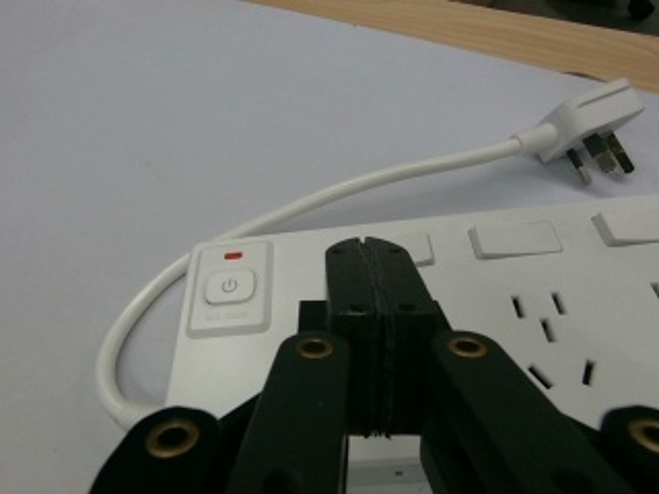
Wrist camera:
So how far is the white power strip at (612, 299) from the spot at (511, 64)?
Approx. 17.8 centimeters.
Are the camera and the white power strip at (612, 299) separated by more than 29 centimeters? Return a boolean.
False
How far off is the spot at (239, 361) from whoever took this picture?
Approx. 14.5 centimeters.
